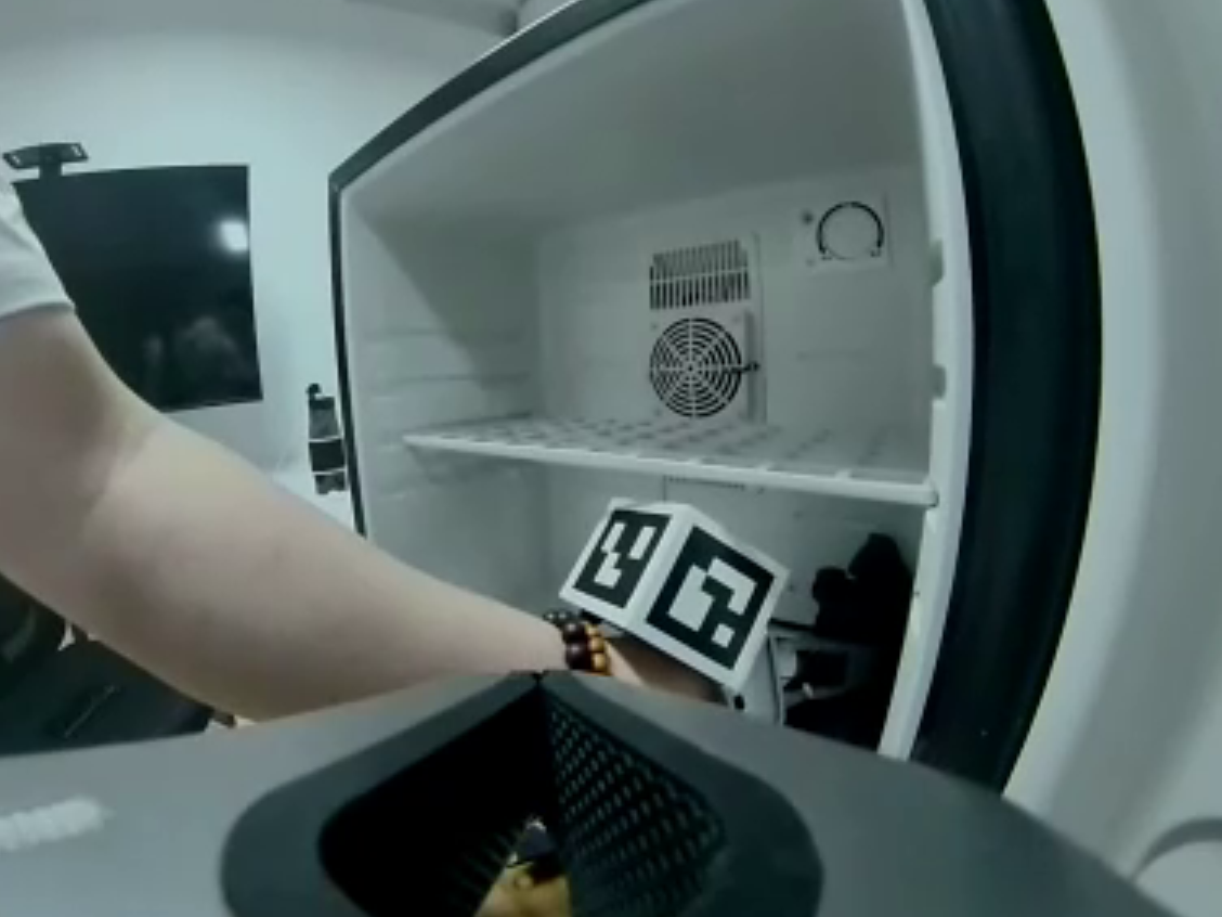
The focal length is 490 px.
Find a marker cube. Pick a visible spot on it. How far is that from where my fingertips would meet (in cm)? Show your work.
Where the fingertips would meet: pixel (514, 662), depth ~ 10.7 cm
Marker cube: pixel (667, 583), depth ~ 21.0 cm
Forward = object depth - fingertip depth = 21.0 - 10.7 = 10.3 cm
Right of the fingertips ~ 6.2 cm
Down from the fingertips ~ 1.5 cm
Total distance = sqrt(forward**2 + right**2 + down**2) = sqrt(10.3**2 + 6.2**2 + 1.5**2) = 12.1 cm
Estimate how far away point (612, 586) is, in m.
0.227
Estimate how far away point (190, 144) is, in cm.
140.8
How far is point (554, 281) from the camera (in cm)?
48.2
